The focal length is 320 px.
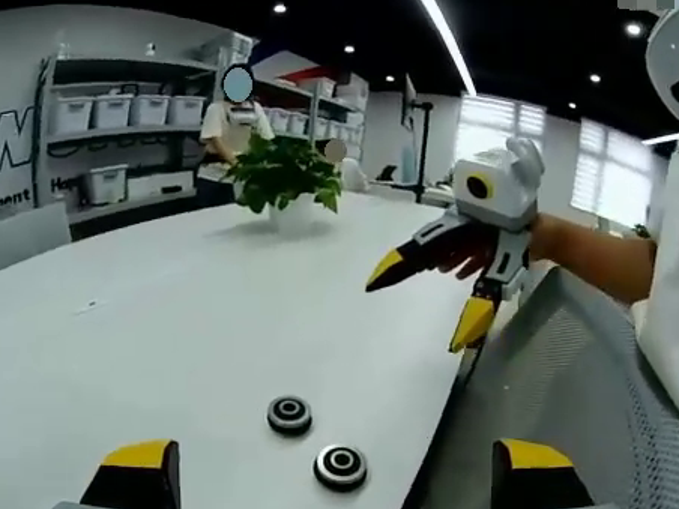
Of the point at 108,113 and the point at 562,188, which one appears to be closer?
the point at 108,113

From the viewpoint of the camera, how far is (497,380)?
29.3cm

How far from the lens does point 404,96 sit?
6.547 feet

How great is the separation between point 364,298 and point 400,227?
2.347ft

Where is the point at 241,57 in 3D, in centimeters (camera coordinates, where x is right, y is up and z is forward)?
(-92.9, 191.3, 251.3)

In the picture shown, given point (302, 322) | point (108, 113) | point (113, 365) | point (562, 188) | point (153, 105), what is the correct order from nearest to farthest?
point (113, 365) < point (302, 322) < point (108, 113) < point (153, 105) < point (562, 188)

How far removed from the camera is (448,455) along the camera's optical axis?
25.3cm

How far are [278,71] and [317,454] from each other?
4468 millimetres

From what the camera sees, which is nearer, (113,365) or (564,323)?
(564,323)

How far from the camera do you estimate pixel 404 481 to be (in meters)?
0.219

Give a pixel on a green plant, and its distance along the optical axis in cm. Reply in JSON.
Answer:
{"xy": [284, 171], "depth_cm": 90.9}

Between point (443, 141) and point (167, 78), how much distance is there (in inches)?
186.55

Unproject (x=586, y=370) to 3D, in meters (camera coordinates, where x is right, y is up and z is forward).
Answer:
(0.190, -0.081, 0.176)

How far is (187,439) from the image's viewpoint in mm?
238

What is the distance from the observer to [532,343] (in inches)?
10.89

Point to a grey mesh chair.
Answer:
[537,385]

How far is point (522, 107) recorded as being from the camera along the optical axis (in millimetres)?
4671

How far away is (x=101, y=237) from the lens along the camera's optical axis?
0.876 m

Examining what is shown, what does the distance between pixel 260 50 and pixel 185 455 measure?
4330mm
